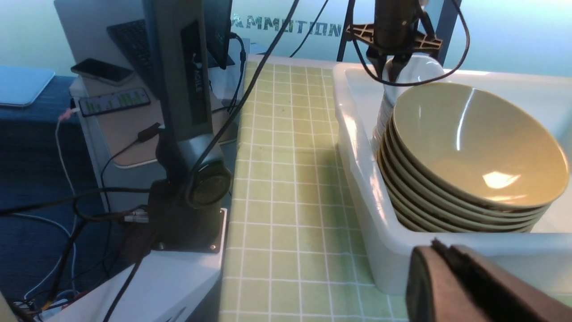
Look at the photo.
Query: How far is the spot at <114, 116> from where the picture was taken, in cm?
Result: 91.0 cm
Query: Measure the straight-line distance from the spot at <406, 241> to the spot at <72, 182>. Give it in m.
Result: 1.388 m
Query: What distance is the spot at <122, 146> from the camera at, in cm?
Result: 84.5 cm
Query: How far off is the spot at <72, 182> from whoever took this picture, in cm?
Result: 147.3 cm
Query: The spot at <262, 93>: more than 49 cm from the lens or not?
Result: yes
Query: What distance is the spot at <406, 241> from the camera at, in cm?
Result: 43.4 cm
